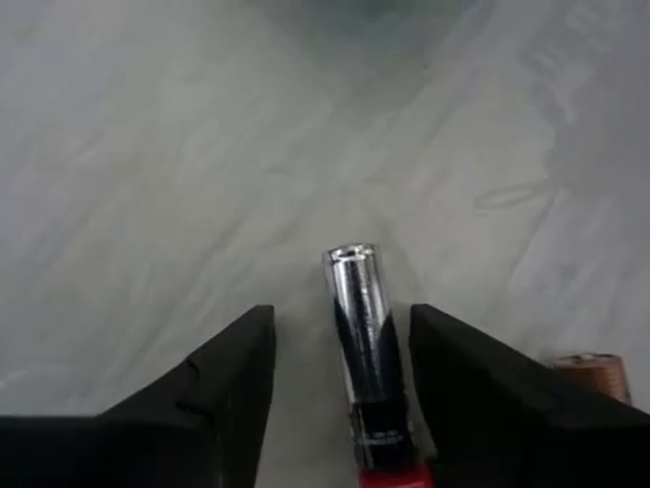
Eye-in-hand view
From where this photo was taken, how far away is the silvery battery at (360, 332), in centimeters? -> About 9.2 cm.
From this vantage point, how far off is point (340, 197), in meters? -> That's 0.108 m.
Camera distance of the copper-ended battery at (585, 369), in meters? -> It's 0.097 m away.
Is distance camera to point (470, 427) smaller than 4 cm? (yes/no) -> No.
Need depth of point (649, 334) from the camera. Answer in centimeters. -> Point (649, 334) sits about 10.7 cm away.
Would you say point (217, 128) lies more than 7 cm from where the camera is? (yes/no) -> Yes.
